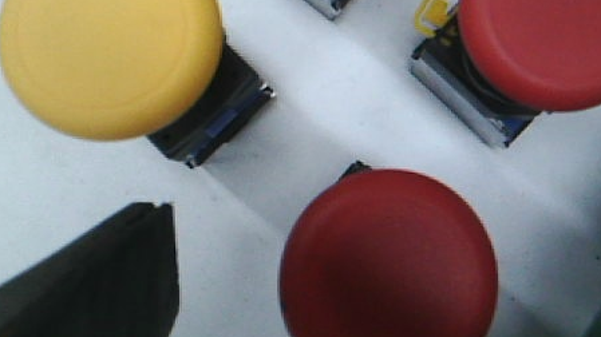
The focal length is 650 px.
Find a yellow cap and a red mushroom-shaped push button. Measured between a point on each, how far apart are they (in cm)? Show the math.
Yellow cap: pixel (113, 34), depth ~ 11.5 cm
Red mushroom-shaped push button: pixel (388, 268), depth ~ 11.3 cm
Difference across the image ~ 6.3 cm
Depth difference = 11.5 - 11.3 = 0.2 cm
Distance = sqrt(difference across the image**2 + depth difference**2) = sqrt(6.3**2 + 0.2**2) = 6.3 cm
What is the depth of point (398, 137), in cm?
19.2
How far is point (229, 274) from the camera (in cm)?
18.3
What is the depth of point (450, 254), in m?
0.113
